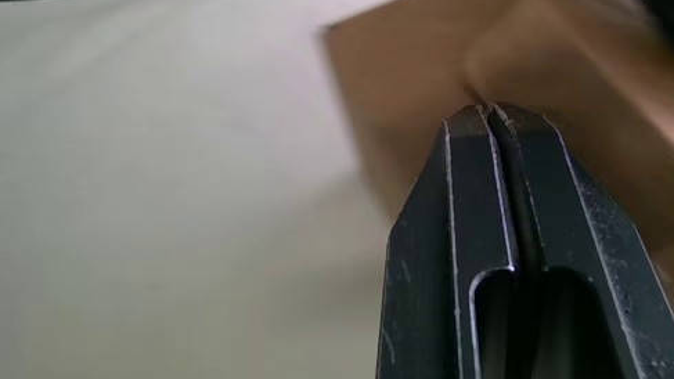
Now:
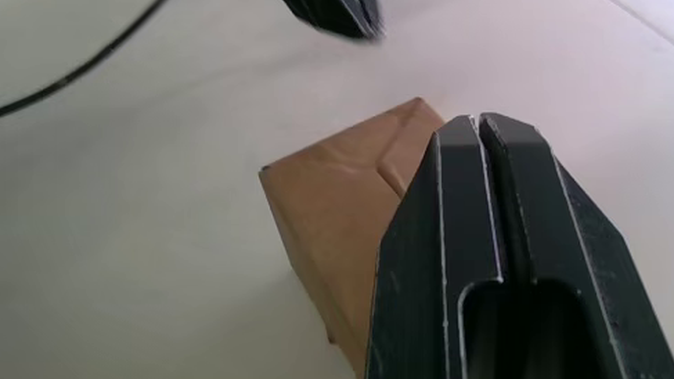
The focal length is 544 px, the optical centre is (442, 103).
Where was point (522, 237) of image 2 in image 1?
on the gripper
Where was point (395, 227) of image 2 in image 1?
on the gripper
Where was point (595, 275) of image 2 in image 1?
on the gripper
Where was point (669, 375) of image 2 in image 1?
on the gripper
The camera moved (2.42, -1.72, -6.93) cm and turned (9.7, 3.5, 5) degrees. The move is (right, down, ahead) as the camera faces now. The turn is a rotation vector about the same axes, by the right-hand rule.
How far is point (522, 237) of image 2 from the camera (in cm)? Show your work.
Match in image 1: it moves with the camera, so can't triangulate
Estimated depth: about 6.4 cm
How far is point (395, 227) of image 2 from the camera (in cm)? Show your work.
Match in image 1: it moves with the camera, so can't triangulate
Estimated depth: about 6.8 cm
